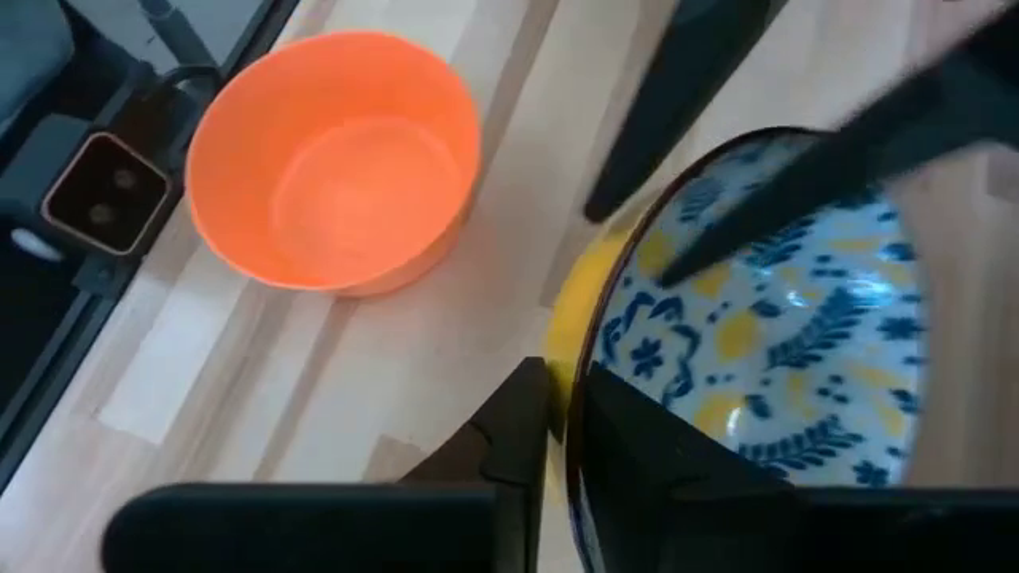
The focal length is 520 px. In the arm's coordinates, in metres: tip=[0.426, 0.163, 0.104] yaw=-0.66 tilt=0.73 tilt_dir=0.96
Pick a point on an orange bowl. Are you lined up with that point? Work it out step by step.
Orange bowl: at (335, 153)
Going straight down, the gripper lands at: (560, 381)
Gap right in the image: about -0.099 m
Gap up in the image: about 0.129 m
Image right, in the arm's axes = (cos(yaw), sin(yaw)) = (cos(-0.66), sin(-0.66)) = (0.790, -0.613)
Image up, in the arm's axes = (-sin(yaw), cos(yaw)) = (0.613, 0.790)
Move = gap right * image right + gap up * image up = -0.099 * (0.790, -0.613) + 0.129 * (0.613, 0.790) = (0.001, 0.163) m
Goal = tip + move = (0.426, 0.163) + (0.001, 0.163) = (0.427, 0.326) m
Length of the move = sqrt(0.001^2 + 0.163^2) = 0.163 m
Lined up (within 0.02 m)? 0.163 >= 0.02, so no
